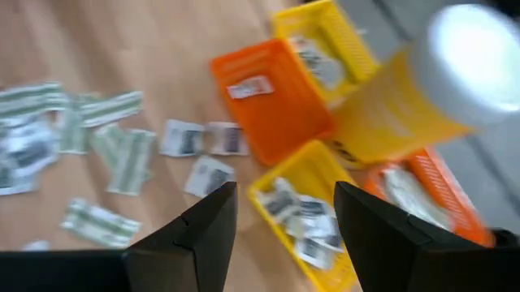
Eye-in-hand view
Which side of the white lid at pixel (465, 53) do I nudge, right or left, so it ends up farther from the middle of the image? Answer: left
Would the centre of the photo get closer to the white lid at pixel (465, 53) if the white lid at pixel (465, 53) were nudged slightly leftward? Answer: yes
